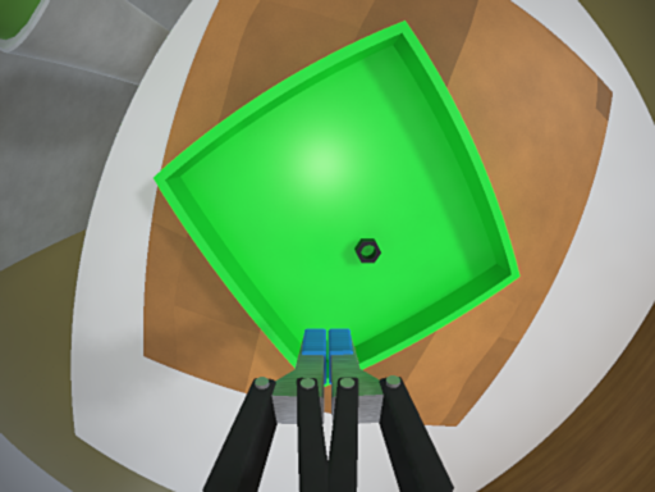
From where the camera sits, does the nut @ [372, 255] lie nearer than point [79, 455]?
Yes.
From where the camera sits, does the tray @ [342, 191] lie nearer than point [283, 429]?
Yes.
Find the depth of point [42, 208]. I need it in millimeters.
415 mm.
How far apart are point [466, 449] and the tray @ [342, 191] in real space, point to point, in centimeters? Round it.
31 cm.
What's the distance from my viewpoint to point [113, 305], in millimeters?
179 mm.
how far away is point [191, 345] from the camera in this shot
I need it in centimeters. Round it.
19 cm.
